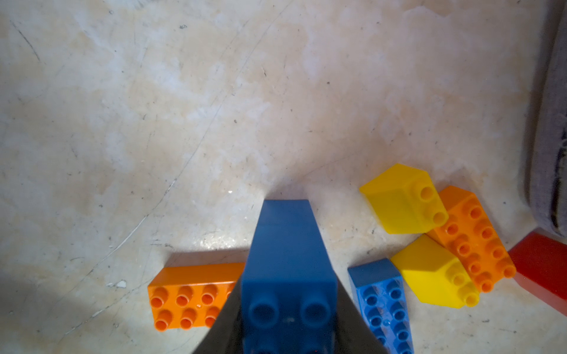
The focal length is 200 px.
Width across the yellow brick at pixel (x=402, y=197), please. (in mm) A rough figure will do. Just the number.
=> 38
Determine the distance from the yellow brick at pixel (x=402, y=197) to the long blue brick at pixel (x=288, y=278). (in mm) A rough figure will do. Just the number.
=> 86
